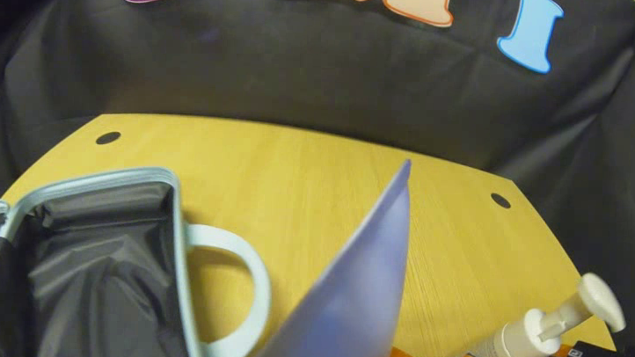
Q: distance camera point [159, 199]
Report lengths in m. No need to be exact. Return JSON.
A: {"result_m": 0.28}
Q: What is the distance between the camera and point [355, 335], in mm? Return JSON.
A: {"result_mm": 94}
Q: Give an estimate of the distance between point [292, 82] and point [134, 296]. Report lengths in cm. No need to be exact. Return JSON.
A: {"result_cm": 50}
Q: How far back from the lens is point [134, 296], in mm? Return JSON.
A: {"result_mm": 208}
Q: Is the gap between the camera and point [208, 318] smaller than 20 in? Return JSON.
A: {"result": true}
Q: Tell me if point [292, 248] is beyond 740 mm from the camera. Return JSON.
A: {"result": false}
